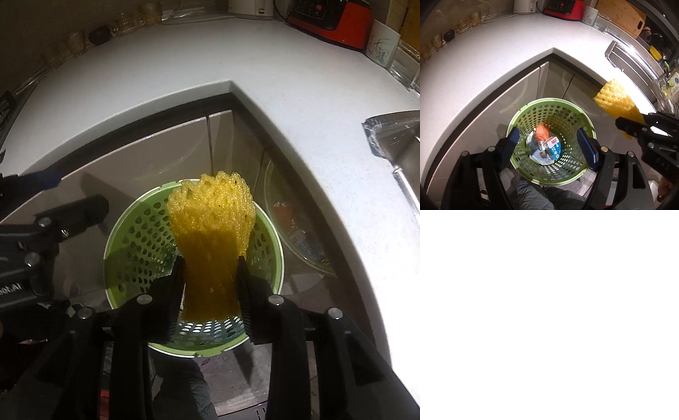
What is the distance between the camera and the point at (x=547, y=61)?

The point at (x=547, y=61) sits about 260 millimetres away.

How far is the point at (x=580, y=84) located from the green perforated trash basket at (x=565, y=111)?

About 129 millimetres apart.

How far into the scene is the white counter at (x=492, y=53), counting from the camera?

174 millimetres, roughly.

